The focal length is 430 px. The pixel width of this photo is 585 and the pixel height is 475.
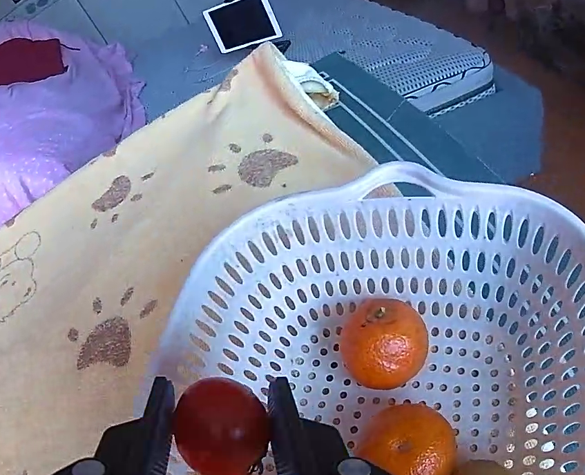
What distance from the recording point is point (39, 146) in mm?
909

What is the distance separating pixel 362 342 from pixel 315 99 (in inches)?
9.63

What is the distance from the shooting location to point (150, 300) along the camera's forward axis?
26.1 centimetres

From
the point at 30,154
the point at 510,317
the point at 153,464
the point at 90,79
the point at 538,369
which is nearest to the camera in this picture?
the point at 153,464

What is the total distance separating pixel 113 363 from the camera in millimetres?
237

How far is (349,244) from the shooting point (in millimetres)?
187

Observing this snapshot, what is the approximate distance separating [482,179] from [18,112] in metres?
1.19

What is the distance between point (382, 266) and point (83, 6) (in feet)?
12.28

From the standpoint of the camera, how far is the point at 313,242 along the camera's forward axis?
190 millimetres

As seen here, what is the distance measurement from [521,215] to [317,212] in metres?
0.09

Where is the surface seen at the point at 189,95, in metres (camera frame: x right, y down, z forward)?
(-0.337, -0.497, 1.384)

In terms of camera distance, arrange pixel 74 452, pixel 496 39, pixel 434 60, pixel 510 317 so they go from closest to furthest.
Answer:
pixel 510 317 → pixel 74 452 → pixel 434 60 → pixel 496 39

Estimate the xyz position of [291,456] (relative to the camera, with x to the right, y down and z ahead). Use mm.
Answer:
(1, 47, 83)

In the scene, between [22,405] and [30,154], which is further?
[30,154]

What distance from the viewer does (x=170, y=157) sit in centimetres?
36.9

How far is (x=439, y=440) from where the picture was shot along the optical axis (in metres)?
0.14

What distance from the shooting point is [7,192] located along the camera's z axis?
82.0cm

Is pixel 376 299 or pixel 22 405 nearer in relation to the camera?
pixel 376 299

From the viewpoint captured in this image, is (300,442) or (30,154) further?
(30,154)

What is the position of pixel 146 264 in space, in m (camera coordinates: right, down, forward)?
(-0.101, 0.018, 0.283)

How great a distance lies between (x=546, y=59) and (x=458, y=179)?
5.768ft

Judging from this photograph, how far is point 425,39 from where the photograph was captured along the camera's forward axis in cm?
112.2

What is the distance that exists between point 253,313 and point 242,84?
0.26 metres
